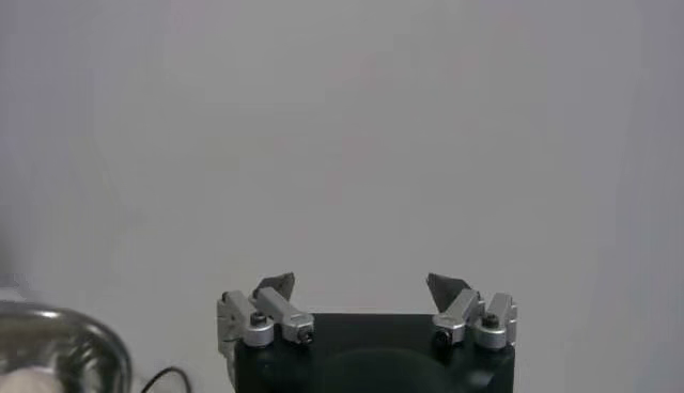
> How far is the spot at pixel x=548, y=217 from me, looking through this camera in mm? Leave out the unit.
354
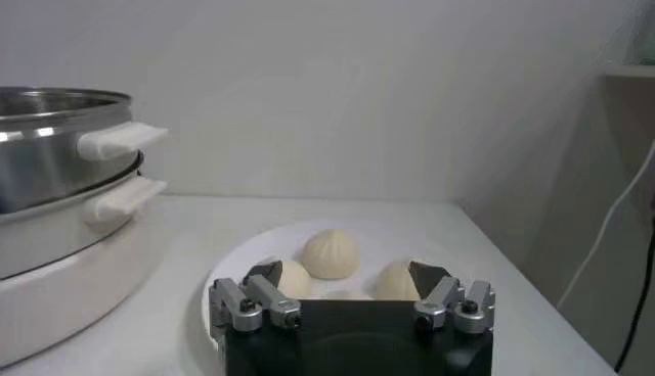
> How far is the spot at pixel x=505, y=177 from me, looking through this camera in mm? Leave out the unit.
720
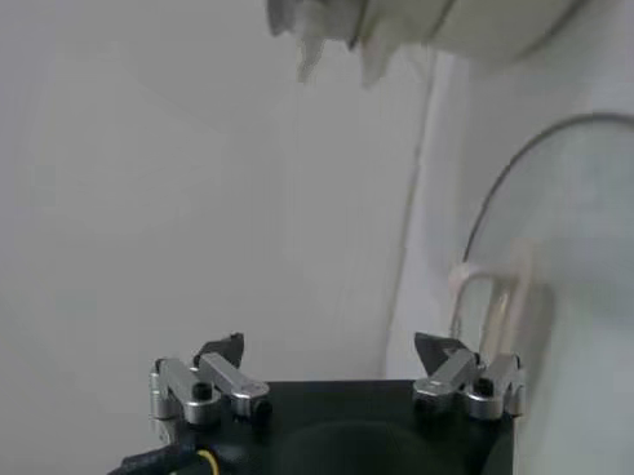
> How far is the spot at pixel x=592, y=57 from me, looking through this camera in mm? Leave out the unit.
285
